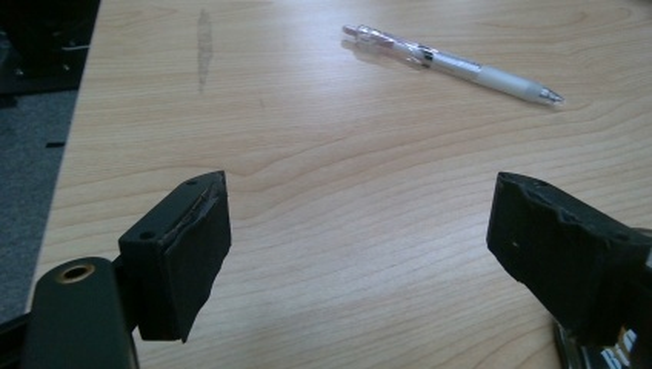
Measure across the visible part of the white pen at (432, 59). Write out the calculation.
Real span ~ 14.8 cm
Opposite edges: (343, 31), (563, 100)
Span in the image = sqrt((563 - 343)**2 + (100 - 31)**2) = 231 px
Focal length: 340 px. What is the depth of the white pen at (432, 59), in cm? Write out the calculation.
Distance = focal length * real span / span in the image = 340 * 14.8 / 231 = 21.8 cm
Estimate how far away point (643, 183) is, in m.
0.179
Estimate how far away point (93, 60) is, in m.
0.213
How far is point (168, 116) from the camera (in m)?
0.190
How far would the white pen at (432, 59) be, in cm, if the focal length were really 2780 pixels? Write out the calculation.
Distance = focal length * real span / span in the image = 2780 * 14.8 / 231 = 178.1 cm
